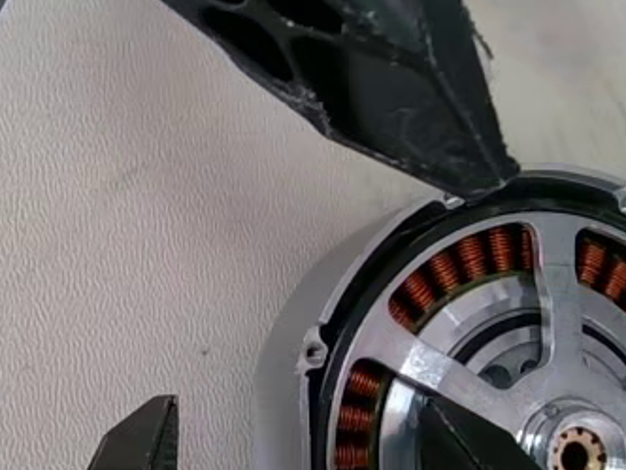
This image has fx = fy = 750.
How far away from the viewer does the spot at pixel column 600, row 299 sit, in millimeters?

The spot at pixel column 600, row 299 sits about 128 millimeters away.

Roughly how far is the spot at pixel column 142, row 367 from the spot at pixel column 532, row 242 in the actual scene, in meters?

Approximately 0.07 meters.

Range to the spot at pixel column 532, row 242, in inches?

Depth: 5 inches.

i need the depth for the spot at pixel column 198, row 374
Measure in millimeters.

127 millimeters from the camera.

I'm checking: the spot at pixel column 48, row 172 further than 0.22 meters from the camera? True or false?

False

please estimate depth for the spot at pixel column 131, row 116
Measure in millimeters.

It's about 136 millimeters away.

